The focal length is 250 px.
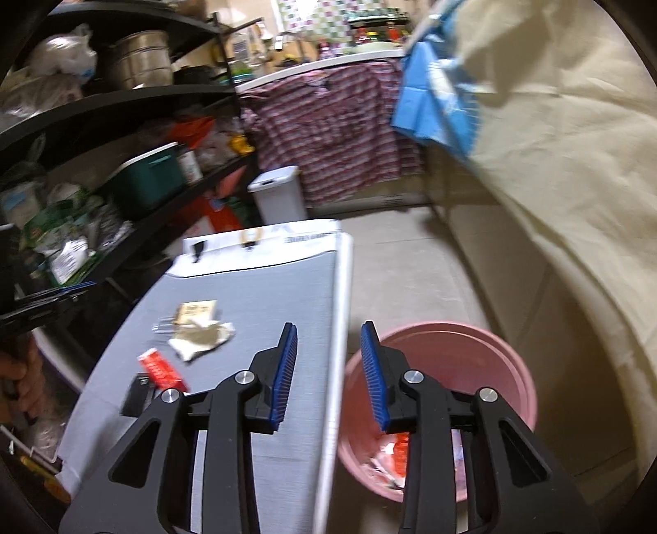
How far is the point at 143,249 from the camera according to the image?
2.120ft

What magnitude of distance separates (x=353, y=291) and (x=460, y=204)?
0.455m

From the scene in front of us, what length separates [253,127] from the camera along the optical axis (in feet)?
3.345

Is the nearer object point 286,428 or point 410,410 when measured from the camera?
point 410,410

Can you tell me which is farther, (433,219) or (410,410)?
(433,219)

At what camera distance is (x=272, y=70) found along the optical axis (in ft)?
4.056

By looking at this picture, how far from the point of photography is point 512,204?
27.8 cm

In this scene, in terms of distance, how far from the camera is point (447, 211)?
847mm

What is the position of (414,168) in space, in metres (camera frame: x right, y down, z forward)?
(0.404, -0.473, 1.068)

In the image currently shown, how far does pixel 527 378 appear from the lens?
21.5 centimetres

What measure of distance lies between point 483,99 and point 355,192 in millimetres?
942

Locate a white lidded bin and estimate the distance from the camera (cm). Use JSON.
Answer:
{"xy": [279, 196], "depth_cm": 104.8}

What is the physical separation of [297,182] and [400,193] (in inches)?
20.68

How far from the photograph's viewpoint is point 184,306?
377 millimetres

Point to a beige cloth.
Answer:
(575, 206)

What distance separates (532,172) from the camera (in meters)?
0.217

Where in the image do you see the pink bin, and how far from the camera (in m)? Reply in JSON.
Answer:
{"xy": [472, 361], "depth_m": 0.314}

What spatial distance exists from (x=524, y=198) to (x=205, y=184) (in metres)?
0.876

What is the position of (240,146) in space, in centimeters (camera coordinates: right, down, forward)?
(-42.7, -59.8, 107.6)

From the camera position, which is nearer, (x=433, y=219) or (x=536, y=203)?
(x=536, y=203)
